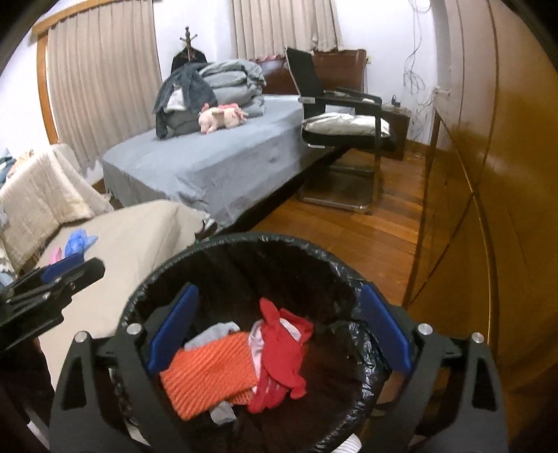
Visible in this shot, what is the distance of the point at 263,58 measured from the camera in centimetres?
203.6

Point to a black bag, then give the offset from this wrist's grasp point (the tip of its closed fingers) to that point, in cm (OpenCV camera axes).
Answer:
(244, 240), offset (-5.6, -1.8, 19.5)

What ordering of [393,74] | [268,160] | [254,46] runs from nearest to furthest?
[268,160] < [393,74] < [254,46]

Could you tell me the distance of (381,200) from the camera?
1258 millimetres

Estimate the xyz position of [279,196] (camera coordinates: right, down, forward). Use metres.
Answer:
(-0.005, -0.197, 1.318)

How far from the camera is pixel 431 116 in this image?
1.458 metres

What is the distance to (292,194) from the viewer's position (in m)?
1.379

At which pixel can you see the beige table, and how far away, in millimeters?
[139,237], 383 millimeters

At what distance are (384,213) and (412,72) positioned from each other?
1.551 metres

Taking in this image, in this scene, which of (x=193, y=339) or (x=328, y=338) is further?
(x=193, y=339)

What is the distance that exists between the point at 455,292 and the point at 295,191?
1.199 m

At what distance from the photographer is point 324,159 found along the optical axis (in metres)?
1.537

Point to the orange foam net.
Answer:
(209, 373)

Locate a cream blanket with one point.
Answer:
[42, 188]

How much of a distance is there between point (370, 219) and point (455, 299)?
917 mm

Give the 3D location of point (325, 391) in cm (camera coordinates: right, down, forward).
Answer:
(5.4, 19.3, 19.4)

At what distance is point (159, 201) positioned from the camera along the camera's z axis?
1.560 ft

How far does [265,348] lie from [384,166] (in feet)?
5.897

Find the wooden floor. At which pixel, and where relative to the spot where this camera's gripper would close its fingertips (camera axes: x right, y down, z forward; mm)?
(348, 230), offset (360, -27, 954)

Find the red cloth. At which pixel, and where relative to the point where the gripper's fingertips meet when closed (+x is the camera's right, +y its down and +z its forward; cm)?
(282, 352), offset (0.3, 13.9, 13.9)

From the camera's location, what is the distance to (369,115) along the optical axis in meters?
1.133

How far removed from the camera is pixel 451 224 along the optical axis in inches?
16.59

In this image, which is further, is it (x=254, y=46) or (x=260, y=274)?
(x=254, y=46)
